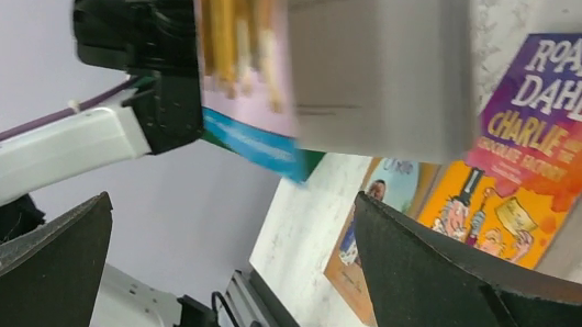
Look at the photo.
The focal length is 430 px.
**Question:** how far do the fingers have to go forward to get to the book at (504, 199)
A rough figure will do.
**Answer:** 8 cm.

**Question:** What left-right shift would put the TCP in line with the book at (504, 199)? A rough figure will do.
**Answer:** Right 18 cm.

